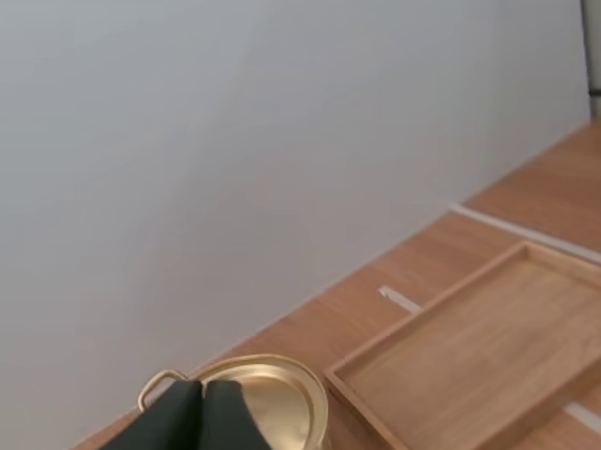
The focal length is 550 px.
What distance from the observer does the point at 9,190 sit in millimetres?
479

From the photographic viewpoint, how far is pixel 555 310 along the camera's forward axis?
507 millimetres

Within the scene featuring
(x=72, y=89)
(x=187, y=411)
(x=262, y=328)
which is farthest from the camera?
(x=262, y=328)

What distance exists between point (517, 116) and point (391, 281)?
290 mm

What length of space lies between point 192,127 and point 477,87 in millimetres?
367

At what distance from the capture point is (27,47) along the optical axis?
0.456 meters

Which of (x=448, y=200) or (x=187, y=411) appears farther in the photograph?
(x=448, y=200)

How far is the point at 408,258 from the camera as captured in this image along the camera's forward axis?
0.674m

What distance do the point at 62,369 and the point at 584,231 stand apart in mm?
573

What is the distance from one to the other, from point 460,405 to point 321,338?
0.186m

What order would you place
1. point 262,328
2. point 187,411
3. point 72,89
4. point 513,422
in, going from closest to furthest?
point 187,411 < point 513,422 < point 72,89 < point 262,328

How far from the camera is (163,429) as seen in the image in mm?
87

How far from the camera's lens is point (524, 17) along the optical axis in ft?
2.302

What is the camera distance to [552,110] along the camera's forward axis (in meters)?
0.769

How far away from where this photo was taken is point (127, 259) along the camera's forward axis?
55.0 centimetres

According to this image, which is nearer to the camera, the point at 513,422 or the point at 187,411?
the point at 187,411

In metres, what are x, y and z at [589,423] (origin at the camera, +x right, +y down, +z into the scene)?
(0.214, 0.149, 0.408)

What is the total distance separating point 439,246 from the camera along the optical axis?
67.2cm

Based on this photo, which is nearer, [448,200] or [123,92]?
[123,92]

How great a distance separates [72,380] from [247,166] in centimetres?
29.4

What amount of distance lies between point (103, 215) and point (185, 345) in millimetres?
179

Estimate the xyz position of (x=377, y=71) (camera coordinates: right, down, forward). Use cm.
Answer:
(8.4, -16.9, 62.6)

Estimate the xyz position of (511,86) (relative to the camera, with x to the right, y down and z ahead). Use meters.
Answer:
(0.266, -0.174, 0.724)
